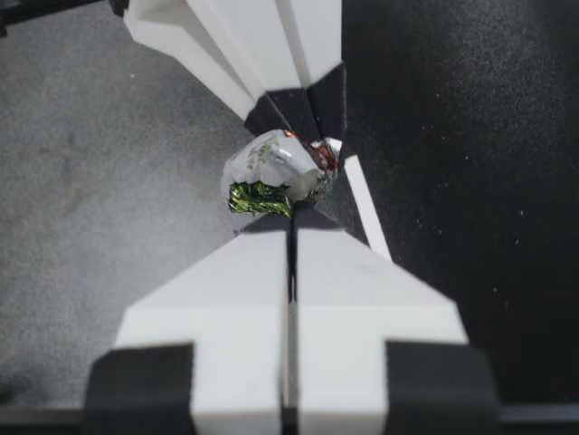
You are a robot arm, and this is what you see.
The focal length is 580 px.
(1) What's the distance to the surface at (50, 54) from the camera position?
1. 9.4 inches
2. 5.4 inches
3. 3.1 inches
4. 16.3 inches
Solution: 4
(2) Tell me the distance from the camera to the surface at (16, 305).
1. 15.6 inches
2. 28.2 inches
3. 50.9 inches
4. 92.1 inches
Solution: 1
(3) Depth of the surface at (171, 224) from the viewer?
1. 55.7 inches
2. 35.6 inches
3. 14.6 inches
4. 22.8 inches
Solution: 3
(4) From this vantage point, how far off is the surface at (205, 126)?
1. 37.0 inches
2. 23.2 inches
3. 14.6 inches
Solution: 3
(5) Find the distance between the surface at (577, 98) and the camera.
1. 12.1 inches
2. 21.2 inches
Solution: 1
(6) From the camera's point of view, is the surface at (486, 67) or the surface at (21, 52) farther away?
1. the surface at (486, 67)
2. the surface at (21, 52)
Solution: 2
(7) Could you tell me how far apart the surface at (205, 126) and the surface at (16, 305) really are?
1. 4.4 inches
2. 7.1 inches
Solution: 2
